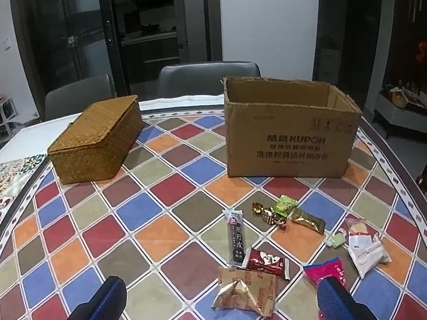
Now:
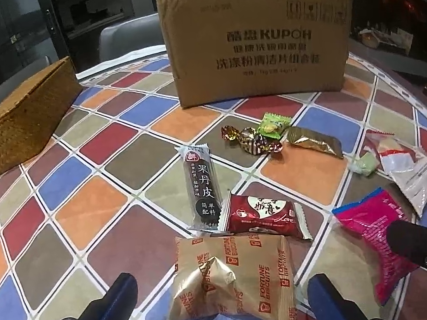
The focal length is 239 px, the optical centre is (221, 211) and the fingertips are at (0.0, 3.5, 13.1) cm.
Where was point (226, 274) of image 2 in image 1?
[244, 288]
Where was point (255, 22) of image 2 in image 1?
[288, 130]
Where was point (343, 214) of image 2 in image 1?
[309, 269]
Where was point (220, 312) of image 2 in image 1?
[236, 307]
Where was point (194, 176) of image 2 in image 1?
[233, 233]
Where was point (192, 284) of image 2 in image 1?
[227, 290]
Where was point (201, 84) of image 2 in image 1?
[243, 164]
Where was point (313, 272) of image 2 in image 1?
[287, 297]
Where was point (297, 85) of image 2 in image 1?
[309, 172]
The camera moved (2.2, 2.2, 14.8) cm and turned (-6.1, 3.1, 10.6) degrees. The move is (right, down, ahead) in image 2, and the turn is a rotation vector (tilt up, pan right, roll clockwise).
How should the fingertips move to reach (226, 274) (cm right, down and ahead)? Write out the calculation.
Match in image 1: (244, 288)
Lens distortion: too large to triangulate
Estimated depth ≈ 11.9 cm
Right of the camera = (x - centre x) · depth / focal length = (226 - 221) · 11.9 / 239 = 0.2 cm
Down from the camera = (y - centre y) · depth / focal length = (274 - 211) · 11.9 / 239 = 3.1 cm
Offset = (right, down, depth) - fingertips = (0.2, 3.1, 11.9) - (0.0, 3.5, 13.1) = (0.2, -0.4, -1.2) cm
Between the fingers? yes
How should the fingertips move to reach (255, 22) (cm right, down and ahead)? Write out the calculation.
Match in image 1: (288, 130)
Lens distortion: too large to triangulate
Estimated depth ≈ 19.5 cm
Right of the camera ≈ 3.6 cm
Down from the camera ≈ -20.4 cm
Offset = (right, down, depth) - fingertips = (3.6, -20.4, 19.5) - (0.0, 3.5, 13.1) = (3.6, -23.9, 6.4) cm
Between the fingers? no
